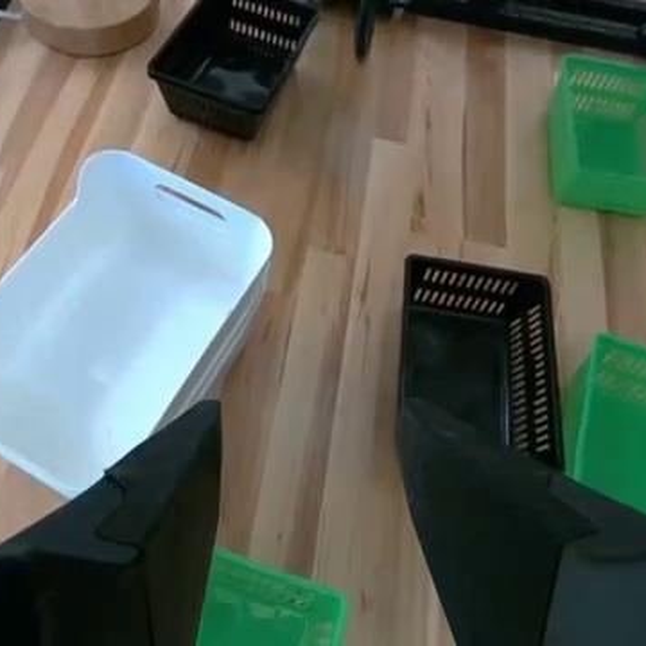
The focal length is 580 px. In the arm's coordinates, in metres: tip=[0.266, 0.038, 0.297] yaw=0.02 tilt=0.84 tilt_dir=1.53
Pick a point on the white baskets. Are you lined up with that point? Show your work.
White baskets: pixel (90, 323)
Where the gripper would land if lowered straight down: (252, 572)
Gap right in the image ~ -0.121 m
Gap up in the image ~ 0.168 m
Image right, in the arm's axes = (cos(yaw), sin(yaw)) = (cos(0.02), sin(0.02)) = (1.000, 0.020)
Image up, in the arm's axes = (-sin(yaw), cos(yaw)) = (-0.020, 1.000)
Move = gap right * image right + gap up * image up = -0.121 * (1.000, 0.020) + 0.168 * (-0.020, 1.000) = (-0.124, 0.166) m
New position = tip + move = (0.266, 0.038) + (-0.124, 0.166) = (0.142, 0.204) m
Distance to move = sqrt((-0.124)**2 + 0.166**2) = 0.207 m
Lined up (within 0.02 m)? 0.207 >= 0.02, so no
